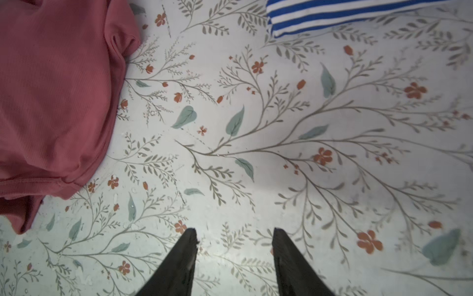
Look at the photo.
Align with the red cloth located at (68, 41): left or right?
left
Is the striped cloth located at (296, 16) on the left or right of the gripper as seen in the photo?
right
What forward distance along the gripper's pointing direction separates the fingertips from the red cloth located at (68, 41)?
roughly 0.144 m
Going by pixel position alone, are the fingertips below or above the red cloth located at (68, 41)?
below
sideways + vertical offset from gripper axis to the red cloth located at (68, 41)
0.176 m to the left, then 0.100 m up
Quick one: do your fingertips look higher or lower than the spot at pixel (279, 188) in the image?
lower
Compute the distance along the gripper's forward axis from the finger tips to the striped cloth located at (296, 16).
roughly 0.114 m
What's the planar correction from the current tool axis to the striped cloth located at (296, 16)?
0.056 m to the right, then 0.116 m up
